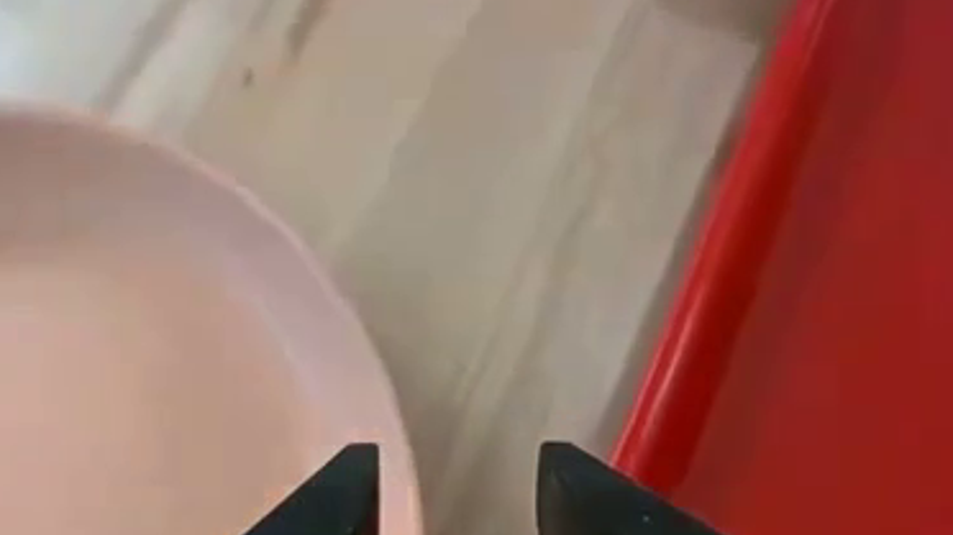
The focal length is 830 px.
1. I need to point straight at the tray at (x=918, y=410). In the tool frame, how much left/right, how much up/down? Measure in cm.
right: 13.8, down: 4.3
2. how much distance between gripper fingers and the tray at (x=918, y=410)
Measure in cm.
18.5
